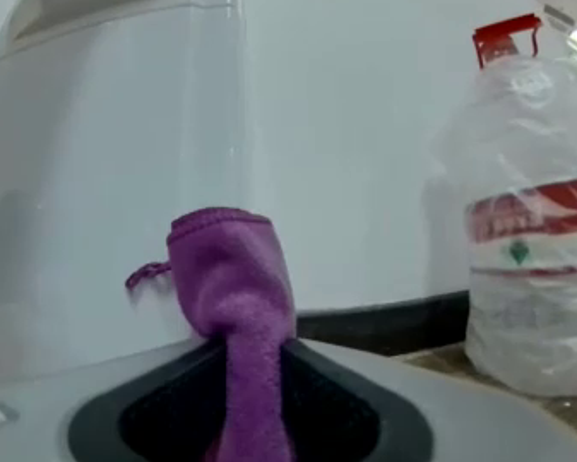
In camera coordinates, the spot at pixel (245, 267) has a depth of 106mm.
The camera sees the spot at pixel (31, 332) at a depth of 138mm.
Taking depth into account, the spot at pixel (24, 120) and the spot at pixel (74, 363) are 205mm apart.
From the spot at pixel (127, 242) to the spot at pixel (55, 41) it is 206mm.
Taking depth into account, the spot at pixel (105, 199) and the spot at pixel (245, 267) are 126mm apart.
